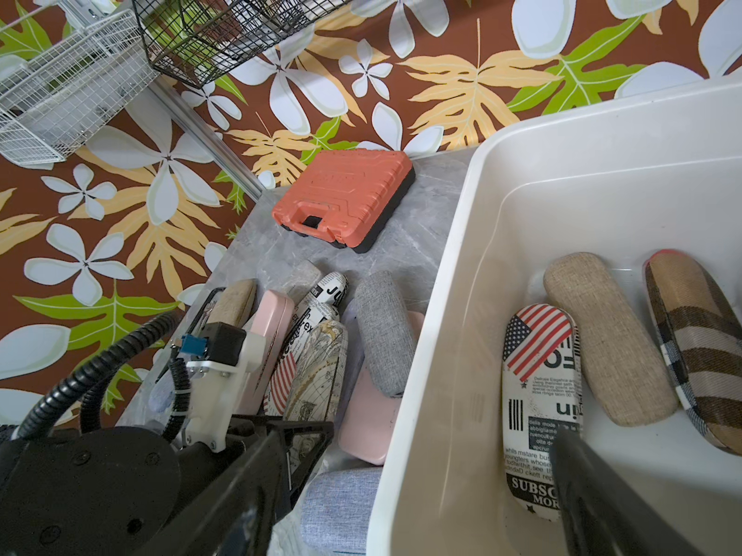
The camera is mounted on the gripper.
The plaid case at 722,387 is positioned to the gripper's right.
From the lens, the plaid case at 722,387 is about 21.2 cm away.
